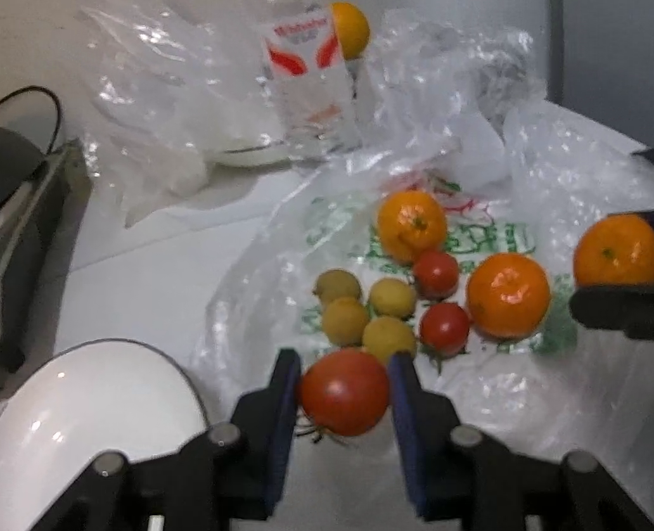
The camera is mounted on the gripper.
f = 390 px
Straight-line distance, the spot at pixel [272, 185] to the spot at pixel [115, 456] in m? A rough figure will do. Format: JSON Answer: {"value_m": 0.33}
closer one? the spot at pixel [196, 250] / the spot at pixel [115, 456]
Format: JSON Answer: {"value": "spot at pixel [115, 456]"}
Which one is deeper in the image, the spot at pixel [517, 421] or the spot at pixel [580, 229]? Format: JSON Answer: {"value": "spot at pixel [580, 229]"}
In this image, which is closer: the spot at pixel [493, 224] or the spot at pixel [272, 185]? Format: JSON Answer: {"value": "spot at pixel [493, 224]"}
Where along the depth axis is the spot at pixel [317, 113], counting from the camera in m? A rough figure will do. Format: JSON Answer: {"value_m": 0.29}
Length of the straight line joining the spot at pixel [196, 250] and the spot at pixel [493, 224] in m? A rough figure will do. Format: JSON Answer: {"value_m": 0.23}
